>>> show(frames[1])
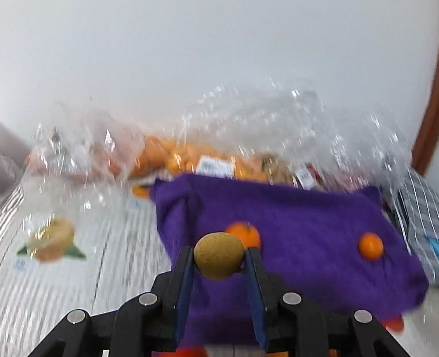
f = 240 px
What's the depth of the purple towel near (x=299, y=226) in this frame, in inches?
I'd estimate 12.8 inches.
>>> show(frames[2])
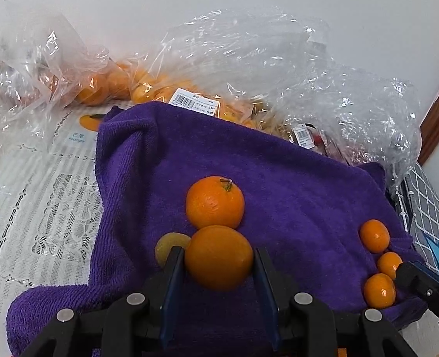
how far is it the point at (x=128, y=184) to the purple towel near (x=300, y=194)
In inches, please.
7.5 inches
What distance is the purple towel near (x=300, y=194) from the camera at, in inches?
Maybe 10.3 inches.
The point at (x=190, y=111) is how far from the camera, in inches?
It's about 9.4 inches away.
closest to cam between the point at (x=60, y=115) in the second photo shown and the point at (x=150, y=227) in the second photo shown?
That would be the point at (x=150, y=227) in the second photo shown.
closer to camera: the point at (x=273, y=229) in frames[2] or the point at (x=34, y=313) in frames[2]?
The point at (x=34, y=313) in frames[2] is nearer.
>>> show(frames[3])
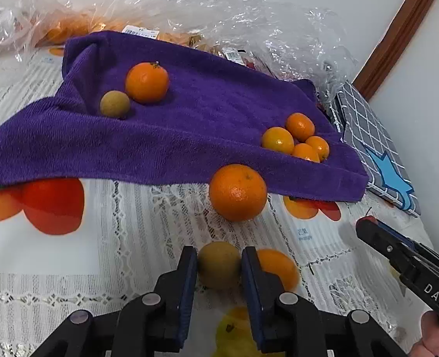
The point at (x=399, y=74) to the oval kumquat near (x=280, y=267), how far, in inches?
They're about 29.3 inches apart.
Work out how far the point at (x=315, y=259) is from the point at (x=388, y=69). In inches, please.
Close to 27.8 inches.
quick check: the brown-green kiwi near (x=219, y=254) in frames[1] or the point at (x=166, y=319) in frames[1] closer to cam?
Looks like the point at (x=166, y=319) in frames[1].
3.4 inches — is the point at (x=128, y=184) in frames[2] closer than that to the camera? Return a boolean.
False
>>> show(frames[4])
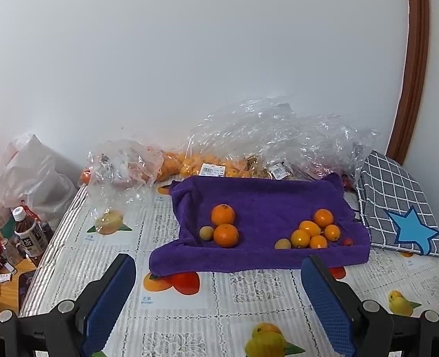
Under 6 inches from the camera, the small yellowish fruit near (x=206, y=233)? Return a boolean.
False
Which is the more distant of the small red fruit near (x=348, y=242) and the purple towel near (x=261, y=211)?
I think the purple towel.
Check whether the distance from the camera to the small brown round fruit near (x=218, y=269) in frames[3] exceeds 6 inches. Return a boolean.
False
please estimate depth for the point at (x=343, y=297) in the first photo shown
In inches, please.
Estimated at 8.8 inches.
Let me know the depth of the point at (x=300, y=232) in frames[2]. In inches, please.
It's about 8.4 inches away.
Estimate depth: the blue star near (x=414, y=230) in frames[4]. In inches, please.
Somewhere near 15.8 inches.
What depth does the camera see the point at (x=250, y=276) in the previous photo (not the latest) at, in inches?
Estimated at 3.7 inches.
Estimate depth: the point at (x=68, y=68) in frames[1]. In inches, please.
It's roughly 13.9 inches from the lens.
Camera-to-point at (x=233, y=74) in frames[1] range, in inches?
Roughly 16.5 inches.
